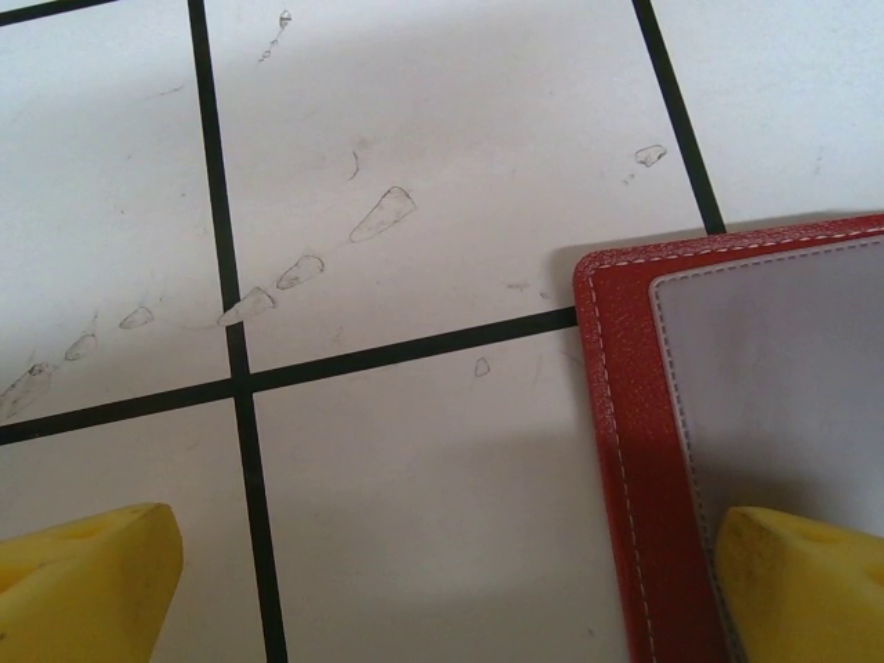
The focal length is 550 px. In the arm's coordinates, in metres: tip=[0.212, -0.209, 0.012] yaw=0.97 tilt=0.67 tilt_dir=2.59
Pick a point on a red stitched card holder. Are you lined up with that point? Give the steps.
Red stitched card holder: pixel (660, 532)
Going straight down, the gripper lands at: (449, 526)
Offset right in the image ≈ 0.037 m
Offset up in the image ≈ 0.000 m
Image right, in the arm's axes = (cos(yaw), sin(yaw)) = (cos(0.97), sin(0.97)) = (0.565, 0.825)
Image up, in the arm's axes = (-sin(yaw), cos(yaw)) = (-0.825, 0.565)
Move = offset right × image right + offset up × image up = 0.037 × (0.565, 0.825) + 0.000 × (-0.825, 0.565) = (0.021, 0.031) m
Goal = tip + move = (0.212, -0.209) + (0.021, 0.031) = (0.233, -0.178) m
Distance to move = √(0.021² + 0.031²) = 0.037 m
Lined up (within 0.02 m)? 0.037 ≥ 0.02, so no
